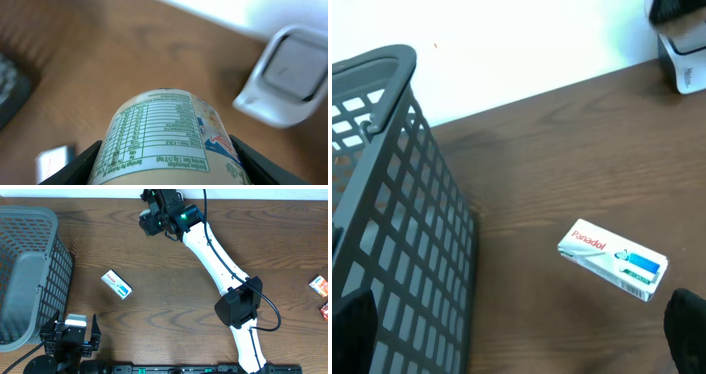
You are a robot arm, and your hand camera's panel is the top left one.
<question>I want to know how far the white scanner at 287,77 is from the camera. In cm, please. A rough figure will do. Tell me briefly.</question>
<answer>The camera is 23 cm from the white scanner at 287,77.</answer>
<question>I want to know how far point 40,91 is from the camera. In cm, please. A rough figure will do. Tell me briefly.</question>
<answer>The camera is 36 cm from point 40,91.</answer>
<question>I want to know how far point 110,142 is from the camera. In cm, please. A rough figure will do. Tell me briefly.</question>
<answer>The camera is 7 cm from point 110,142.</answer>
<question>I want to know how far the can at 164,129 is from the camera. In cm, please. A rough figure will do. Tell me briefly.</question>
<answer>The camera is 7 cm from the can at 164,129.</answer>
